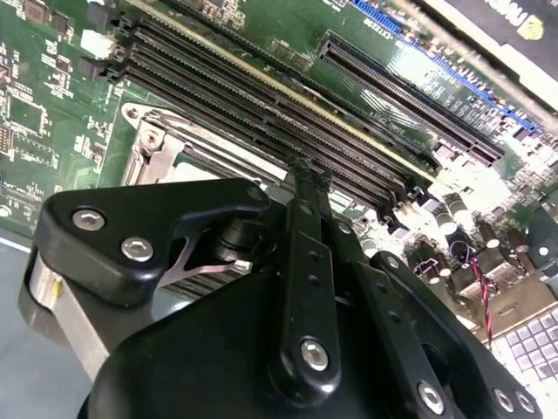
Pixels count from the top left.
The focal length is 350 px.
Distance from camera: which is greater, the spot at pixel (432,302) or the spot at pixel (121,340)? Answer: The spot at pixel (432,302)
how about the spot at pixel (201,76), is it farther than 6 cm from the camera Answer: Yes
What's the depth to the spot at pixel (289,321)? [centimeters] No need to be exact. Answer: Approximately 7 cm
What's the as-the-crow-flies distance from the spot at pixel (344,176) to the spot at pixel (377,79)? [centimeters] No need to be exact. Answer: Approximately 5 cm
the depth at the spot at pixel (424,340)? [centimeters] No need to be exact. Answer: Approximately 10 cm
